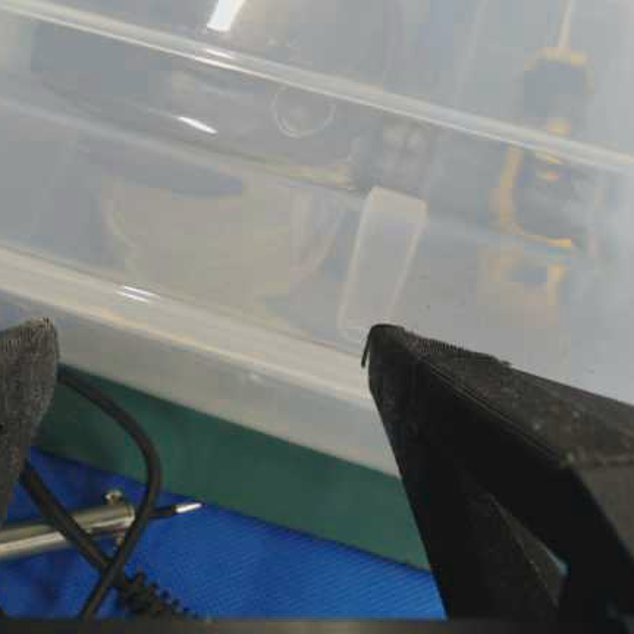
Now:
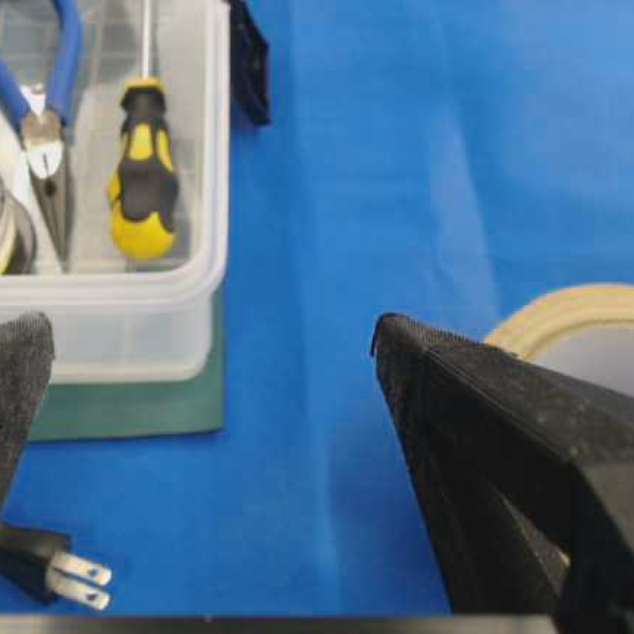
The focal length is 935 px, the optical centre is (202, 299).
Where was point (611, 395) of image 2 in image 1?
on the gripper
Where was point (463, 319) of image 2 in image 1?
out of view
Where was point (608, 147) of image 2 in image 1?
out of view
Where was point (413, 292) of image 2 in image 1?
out of view
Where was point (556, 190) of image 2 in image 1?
out of view
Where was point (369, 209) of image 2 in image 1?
out of view
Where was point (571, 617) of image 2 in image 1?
on the gripper
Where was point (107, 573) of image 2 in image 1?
out of view
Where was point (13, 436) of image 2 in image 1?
on the gripper
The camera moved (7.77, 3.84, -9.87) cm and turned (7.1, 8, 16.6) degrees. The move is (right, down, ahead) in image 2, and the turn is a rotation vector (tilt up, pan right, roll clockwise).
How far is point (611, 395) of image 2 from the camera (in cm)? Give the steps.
In image 1: it moves with the camera, so can't triangulate
Estimated depth ≈ 11.5 cm
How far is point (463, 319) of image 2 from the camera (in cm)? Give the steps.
In image 1: out of view, so can't triangulate
Estimated depth ≈ 36.1 cm
